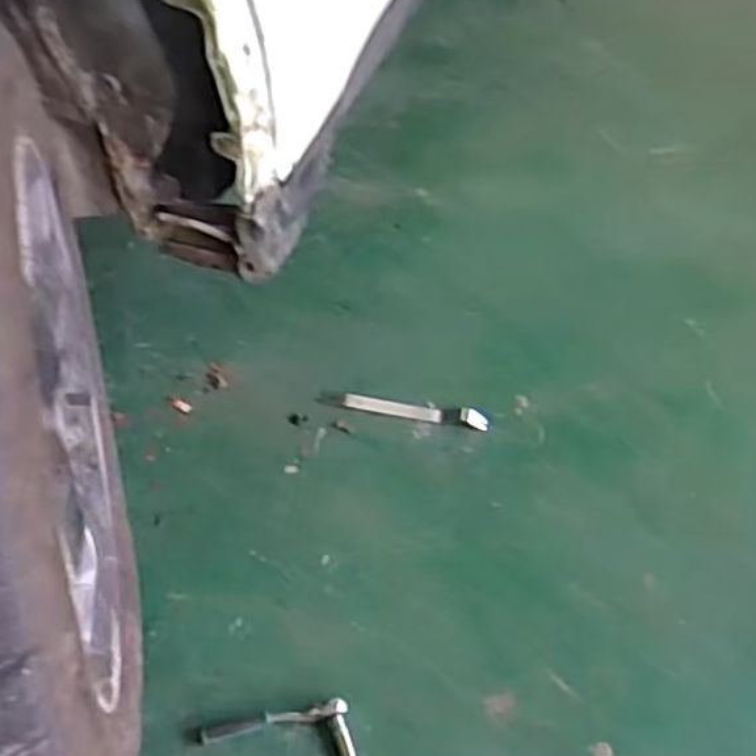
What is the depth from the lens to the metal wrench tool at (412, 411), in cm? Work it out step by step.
Edges: (319, 397), (489, 421)
Real size parallel to the image plane ≈ 24.0 cm
Size in pixels = √((489 − 319)² + (421 − 397)²) = 172 px
Focal length ≈ 840 px
Depth = focal length × real size ÷ size in pixels = 840 × 24.0 ÷ 172 = 117.2 cm
